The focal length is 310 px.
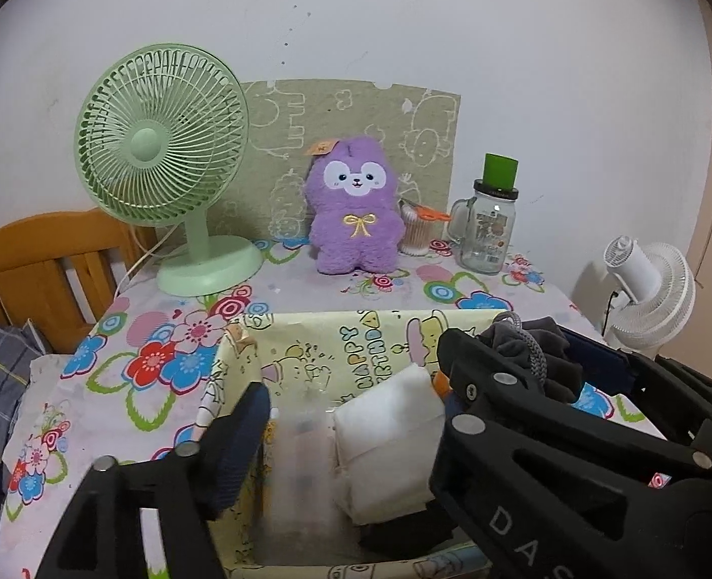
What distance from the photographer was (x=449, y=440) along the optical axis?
0.191 ft

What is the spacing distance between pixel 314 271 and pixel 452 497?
0.41 meters

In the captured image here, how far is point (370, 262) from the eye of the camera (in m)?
0.44

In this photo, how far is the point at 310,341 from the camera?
0.20 metres

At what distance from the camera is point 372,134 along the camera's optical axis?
479 mm

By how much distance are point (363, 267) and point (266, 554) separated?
378mm

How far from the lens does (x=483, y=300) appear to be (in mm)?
404

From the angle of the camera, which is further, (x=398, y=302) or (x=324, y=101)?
(x=324, y=101)

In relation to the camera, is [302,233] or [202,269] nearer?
[202,269]

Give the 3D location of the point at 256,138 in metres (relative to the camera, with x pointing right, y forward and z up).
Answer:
(-0.166, 0.458, 0.254)

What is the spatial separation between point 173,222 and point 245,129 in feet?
0.45

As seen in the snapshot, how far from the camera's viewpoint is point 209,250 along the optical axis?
1.439ft

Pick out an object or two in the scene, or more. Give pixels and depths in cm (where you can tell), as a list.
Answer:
- wooden headboard (45,267)
- yellow cartoon-print box (333,338): 19.7 cm
- clear plastic packet (297,464)
- green desk fan (161,141): 24.2 cm

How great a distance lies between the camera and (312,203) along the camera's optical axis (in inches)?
17.68

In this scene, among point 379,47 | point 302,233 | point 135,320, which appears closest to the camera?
point 135,320

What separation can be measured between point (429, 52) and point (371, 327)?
0.49m

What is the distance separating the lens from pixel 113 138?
8.89 inches

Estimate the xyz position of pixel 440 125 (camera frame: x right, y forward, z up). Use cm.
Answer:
(14.7, 47.9, 29.0)
